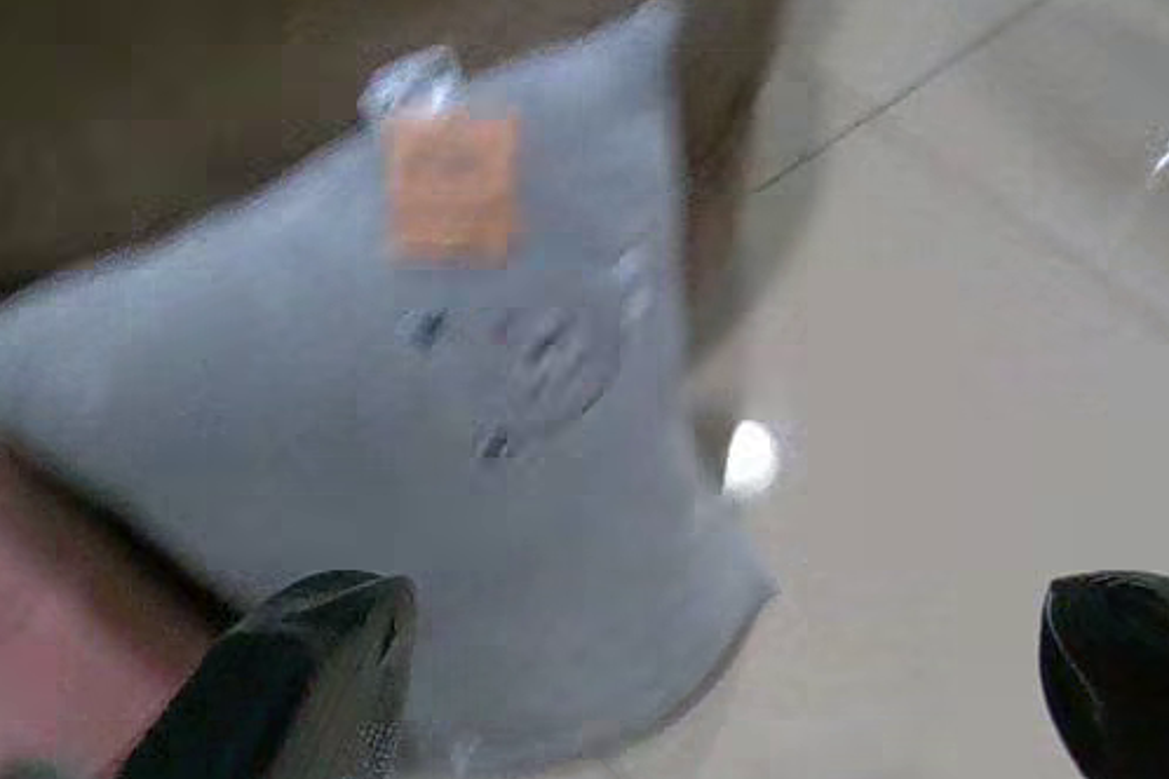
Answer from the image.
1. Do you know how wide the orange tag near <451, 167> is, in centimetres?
Just about 4.3 centimetres.
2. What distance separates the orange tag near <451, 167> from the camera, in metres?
Depth: 0.324 metres.
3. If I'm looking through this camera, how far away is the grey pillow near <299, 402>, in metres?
Approximately 0.334 metres.
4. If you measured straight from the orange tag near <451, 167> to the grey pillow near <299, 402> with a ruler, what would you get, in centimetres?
The distance is about 9.7 centimetres.
